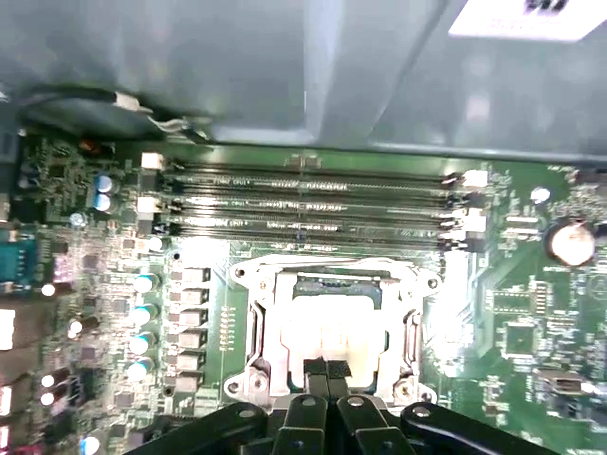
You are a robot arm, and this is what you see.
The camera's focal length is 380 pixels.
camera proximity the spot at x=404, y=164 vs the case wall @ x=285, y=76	the case wall @ x=285, y=76
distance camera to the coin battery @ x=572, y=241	18.2 centimetres
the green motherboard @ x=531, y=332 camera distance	18.7 centimetres
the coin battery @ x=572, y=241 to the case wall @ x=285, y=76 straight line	16.1 centimetres
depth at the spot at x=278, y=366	17.8 centimetres
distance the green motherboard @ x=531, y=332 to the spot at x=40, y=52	23.3 centimetres
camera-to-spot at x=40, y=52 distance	11.2 centimetres
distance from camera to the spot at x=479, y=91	11.8 centimetres
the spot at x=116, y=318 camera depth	18.7 centimetres
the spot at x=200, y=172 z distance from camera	18.7 centimetres
